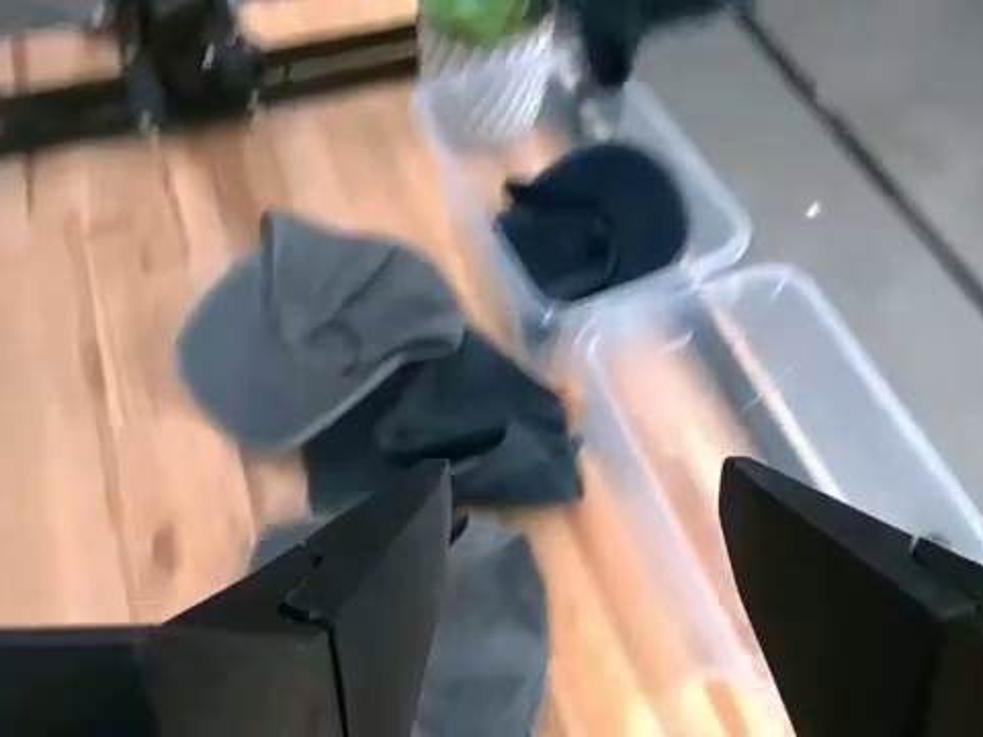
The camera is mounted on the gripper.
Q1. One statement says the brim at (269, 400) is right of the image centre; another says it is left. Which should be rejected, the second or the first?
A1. the first

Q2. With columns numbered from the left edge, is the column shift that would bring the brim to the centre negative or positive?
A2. positive

